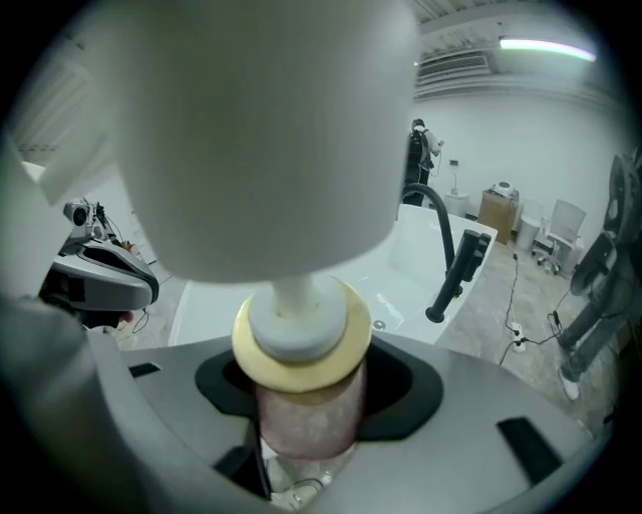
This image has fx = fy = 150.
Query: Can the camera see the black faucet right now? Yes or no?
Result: Yes.
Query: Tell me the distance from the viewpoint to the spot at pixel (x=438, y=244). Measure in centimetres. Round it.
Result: 87 cm or so.
